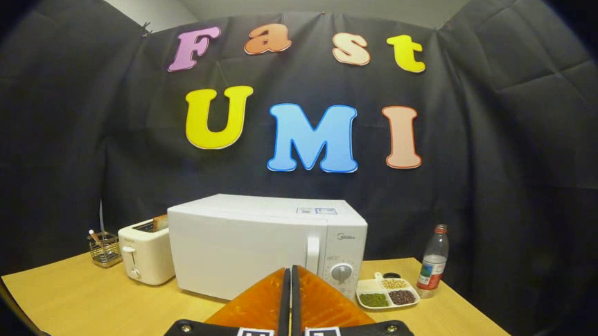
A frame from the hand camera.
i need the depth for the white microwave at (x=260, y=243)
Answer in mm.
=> 394 millimetres
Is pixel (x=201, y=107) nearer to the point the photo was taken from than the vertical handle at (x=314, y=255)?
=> No
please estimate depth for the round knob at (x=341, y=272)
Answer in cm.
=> 37.9 centimetres
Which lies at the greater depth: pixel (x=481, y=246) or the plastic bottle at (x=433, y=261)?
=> Pixel (x=481, y=246)
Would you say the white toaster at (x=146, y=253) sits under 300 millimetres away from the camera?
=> No
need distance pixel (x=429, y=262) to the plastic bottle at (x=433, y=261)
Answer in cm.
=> 1.0 centimetres
